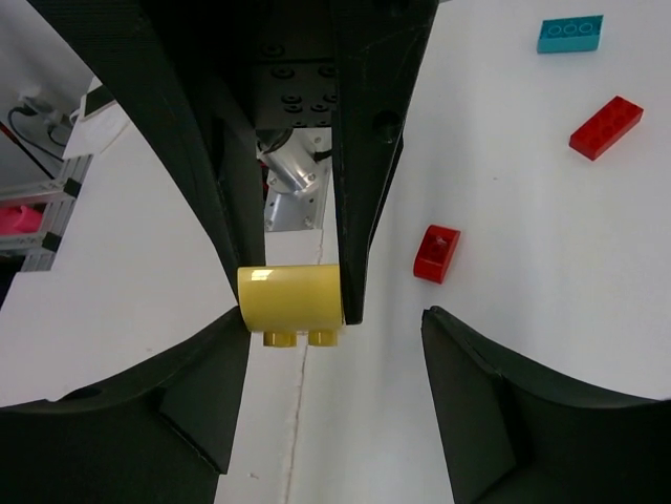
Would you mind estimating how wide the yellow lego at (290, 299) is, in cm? 3.2
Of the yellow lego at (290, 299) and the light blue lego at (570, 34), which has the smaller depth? yellow lego
